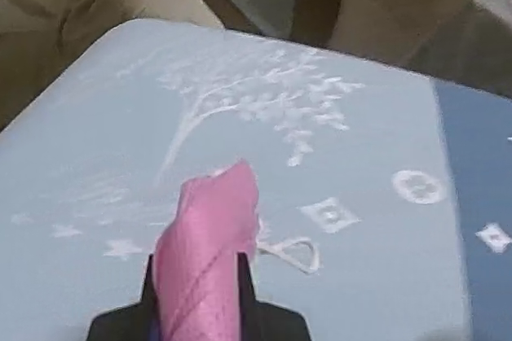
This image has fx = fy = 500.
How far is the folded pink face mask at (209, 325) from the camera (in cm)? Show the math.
Real size ≈ 1.5 cm
Edges: (159, 322), (242, 328)
Size in pixels = √((242 - 159)² + (328 - 322)²) = 83 px
Distance from the camera = focal length · real size / size in pixels = 500 · 1.5 / 83 = 9.0 cm
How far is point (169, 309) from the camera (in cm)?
9.1
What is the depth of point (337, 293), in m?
0.224
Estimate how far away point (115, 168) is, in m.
0.284
